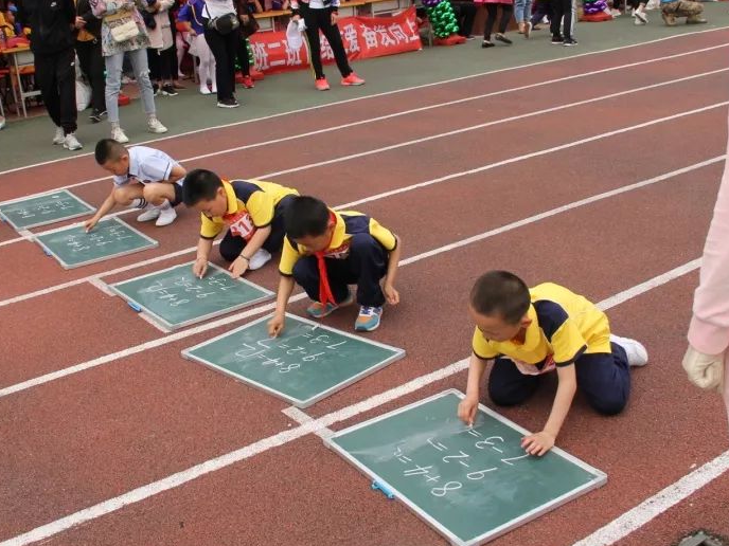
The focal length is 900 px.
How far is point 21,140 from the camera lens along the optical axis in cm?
1131

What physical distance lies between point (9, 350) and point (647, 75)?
9236 millimetres

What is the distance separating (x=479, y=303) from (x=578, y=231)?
3212 millimetres

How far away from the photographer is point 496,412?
4082mm

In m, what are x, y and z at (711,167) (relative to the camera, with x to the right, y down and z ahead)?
(2.91, -0.89, 7.61)

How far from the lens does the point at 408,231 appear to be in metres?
6.69

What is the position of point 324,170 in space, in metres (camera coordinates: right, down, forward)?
(-0.38, -0.99, 8.64)

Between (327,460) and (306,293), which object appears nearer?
(327,460)

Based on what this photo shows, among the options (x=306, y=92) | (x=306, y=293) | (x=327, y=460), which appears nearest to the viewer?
(x=327, y=460)

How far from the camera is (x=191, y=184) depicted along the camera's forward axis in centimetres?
555

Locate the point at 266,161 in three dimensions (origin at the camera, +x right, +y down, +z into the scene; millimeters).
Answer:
(-1006, -1147, 9191)

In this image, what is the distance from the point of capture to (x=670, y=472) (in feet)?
11.7

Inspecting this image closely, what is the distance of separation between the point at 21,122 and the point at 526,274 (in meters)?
9.33

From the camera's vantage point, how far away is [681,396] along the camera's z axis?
4.09m

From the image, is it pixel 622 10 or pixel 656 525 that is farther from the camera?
pixel 622 10

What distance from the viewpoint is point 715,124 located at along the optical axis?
902 cm

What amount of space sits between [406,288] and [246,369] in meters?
1.36

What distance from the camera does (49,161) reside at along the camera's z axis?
1004 cm

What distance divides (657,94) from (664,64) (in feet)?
7.23

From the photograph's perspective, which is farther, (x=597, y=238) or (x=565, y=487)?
(x=597, y=238)

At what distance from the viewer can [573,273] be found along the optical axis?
5.61 m

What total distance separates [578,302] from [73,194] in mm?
6010

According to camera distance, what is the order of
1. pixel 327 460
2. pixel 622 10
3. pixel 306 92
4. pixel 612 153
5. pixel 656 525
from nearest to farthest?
pixel 656 525 → pixel 327 460 → pixel 612 153 → pixel 306 92 → pixel 622 10
